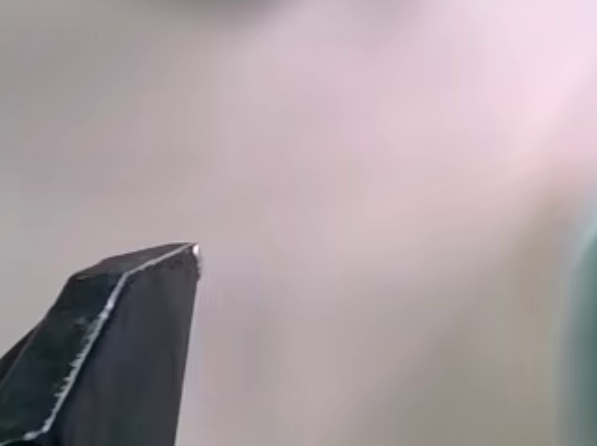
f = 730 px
Out of the point at x=69, y=408 and the point at x=169, y=441, closest to the camera is the point at x=69, y=408.
Comparing the point at x=25, y=396 with the point at x=178, y=267, the object at greater depth is the point at x=178, y=267.
The range from the camera to the point at x=162, y=402 is 8.6 cm.
The real-world distance between the point at x=69, y=408 and the point at x=169, y=298 is approximately 2.9 cm.
The estimated depth of the point at x=175, y=354 from the camera is 9.2 cm.
The distance of the point at x=178, y=267 from the point at x=169, y=441 is about 2.1 cm.
The z-distance from the camera to the point at x=169, y=298 is 9.0 cm.
